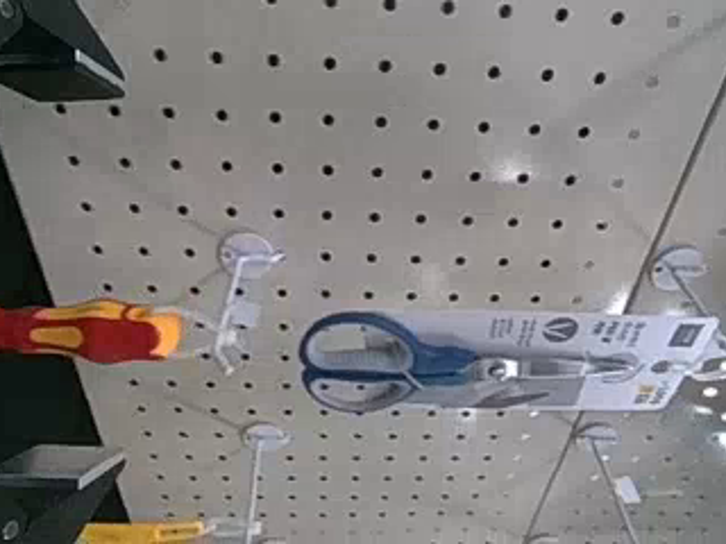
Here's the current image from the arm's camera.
Compute the depth of the blue scissors seen at <366, 363> in camera coordinates. In cm, please. Don't use digits. twenty-four centimetres
Compute the depth of the spot at <497, 350> in camera coordinates. In cm, please. Don't use digits. twenty-five centimetres
Compute the depth of the spot at <71, 264> in camera coordinates. In cm, please. Don't use digits. thirty-one centimetres
